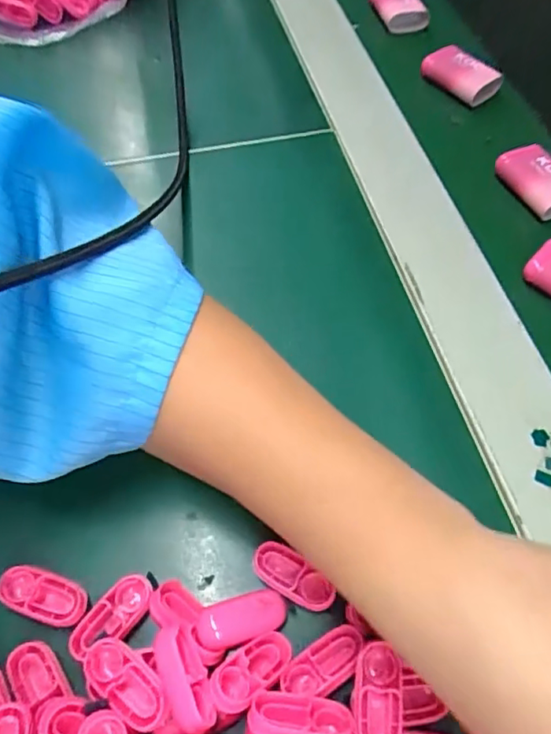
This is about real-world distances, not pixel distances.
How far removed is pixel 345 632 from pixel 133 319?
0.454ft

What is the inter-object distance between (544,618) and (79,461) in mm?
156

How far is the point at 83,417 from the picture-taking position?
0.638 ft

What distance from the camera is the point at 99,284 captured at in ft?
0.64

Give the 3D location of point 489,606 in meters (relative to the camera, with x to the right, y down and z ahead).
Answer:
(0.057, 0.064, 0.150)

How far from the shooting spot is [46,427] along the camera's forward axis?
19.9 centimetres

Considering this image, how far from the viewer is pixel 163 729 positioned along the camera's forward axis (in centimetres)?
19.1

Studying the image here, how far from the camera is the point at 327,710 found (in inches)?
7.44

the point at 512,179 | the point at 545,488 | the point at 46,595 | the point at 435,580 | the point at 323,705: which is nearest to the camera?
the point at 435,580

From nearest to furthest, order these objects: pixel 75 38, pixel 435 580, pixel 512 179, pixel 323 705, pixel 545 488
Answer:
1. pixel 435 580
2. pixel 323 705
3. pixel 545 488
4. pixel 512 179
5. pixel 75 38

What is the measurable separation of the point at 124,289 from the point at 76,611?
0.12 meters

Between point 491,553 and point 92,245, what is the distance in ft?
0.56

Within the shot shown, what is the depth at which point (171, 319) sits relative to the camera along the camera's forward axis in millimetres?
197

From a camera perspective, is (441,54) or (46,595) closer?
(46,595)

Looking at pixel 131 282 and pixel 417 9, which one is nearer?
pixel 131 282

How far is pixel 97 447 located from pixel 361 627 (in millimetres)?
117

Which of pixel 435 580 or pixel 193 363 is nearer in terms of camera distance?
pixel 435 580

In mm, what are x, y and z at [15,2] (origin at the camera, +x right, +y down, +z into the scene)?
(-189, -265, 400)

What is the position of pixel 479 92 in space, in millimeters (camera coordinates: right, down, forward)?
(143, -193, 385)

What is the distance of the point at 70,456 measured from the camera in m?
0.20

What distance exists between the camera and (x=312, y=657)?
0.20 m

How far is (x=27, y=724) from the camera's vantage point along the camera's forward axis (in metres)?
0.19

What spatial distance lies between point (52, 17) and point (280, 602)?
0.43 m
